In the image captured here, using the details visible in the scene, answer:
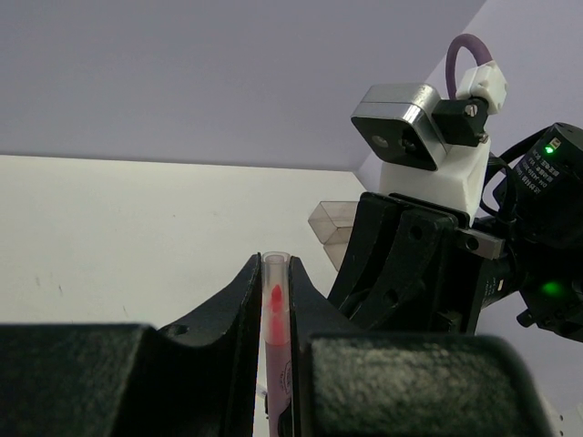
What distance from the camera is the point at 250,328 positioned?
10.0 centimetres

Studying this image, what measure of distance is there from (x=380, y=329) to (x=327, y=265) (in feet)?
1.933

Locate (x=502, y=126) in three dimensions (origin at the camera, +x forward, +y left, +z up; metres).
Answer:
(0.796, -0.479, 0.214)

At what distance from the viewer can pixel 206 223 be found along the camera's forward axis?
0.673 meters

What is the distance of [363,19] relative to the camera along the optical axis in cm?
68.8

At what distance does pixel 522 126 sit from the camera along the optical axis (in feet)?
2.516

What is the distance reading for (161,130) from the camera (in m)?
0.683

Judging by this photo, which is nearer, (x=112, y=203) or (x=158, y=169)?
(x=112, y=203)

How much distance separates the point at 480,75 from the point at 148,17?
516 millimetres

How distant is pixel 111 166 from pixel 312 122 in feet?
1.491

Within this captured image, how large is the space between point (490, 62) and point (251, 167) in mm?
725

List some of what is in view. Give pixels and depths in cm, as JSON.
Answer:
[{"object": "red stick", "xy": [275, 314], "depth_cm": 15.3}]

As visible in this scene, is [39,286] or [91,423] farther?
[39,286]

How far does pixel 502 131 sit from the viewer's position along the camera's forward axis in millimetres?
797

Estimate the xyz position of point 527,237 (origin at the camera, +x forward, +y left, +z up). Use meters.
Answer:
(0.213, -0.143, -0.010)

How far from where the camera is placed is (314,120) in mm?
856

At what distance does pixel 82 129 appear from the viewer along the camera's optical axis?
60.7cm

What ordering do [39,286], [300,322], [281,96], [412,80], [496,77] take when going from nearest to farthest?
[300,322]
[496,77]
[39,286]
[281,96]
[412,80]
